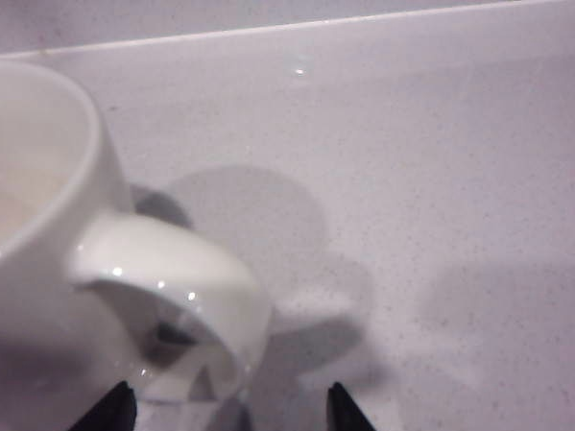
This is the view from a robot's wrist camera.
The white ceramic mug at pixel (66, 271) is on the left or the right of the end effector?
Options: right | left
left
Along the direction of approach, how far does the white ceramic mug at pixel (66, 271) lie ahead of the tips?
0.009 m
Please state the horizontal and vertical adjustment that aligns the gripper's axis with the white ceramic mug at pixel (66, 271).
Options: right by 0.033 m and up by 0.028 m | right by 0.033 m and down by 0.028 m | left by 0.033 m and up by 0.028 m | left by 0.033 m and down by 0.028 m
left by 0.033 m and up by 0.028 m
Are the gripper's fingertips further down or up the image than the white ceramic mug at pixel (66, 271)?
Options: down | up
down
